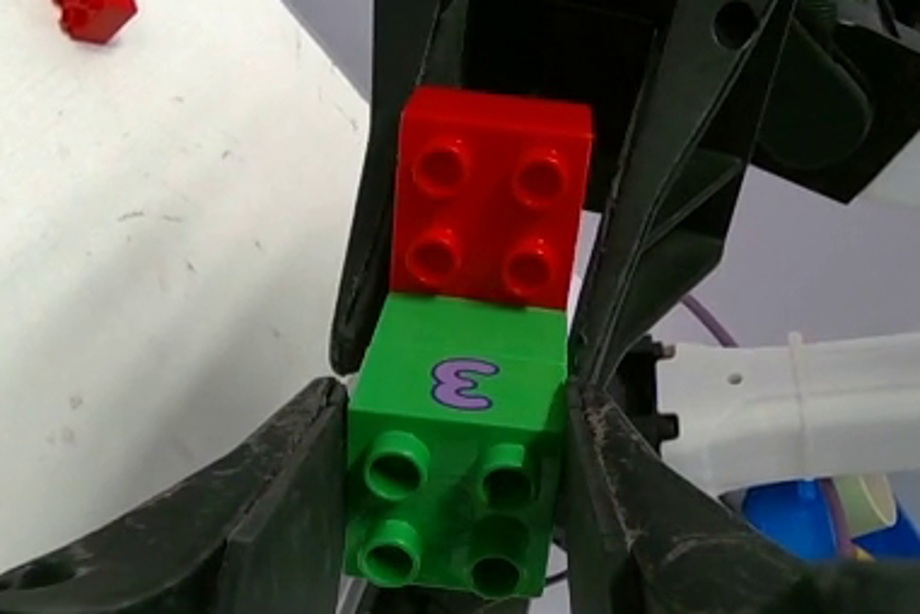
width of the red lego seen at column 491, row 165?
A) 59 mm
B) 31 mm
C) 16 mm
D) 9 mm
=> B
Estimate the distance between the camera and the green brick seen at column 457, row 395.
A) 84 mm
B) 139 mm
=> B
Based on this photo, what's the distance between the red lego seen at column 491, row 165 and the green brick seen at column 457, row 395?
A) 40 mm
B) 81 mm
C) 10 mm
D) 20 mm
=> A
